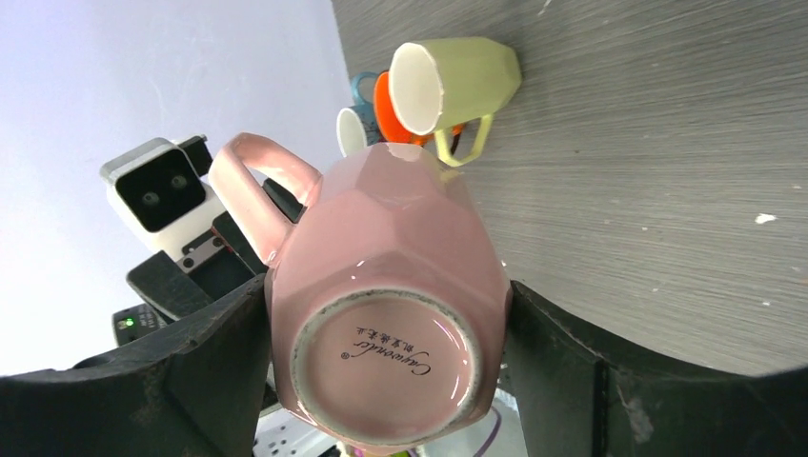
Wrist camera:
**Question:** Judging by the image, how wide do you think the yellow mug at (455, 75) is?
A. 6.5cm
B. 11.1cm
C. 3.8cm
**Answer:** B

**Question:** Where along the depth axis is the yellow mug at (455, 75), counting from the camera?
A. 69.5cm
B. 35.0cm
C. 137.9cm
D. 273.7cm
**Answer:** B

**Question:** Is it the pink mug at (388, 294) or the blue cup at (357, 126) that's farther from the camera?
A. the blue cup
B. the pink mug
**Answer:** A

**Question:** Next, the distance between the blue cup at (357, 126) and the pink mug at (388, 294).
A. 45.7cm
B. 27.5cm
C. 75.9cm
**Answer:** A

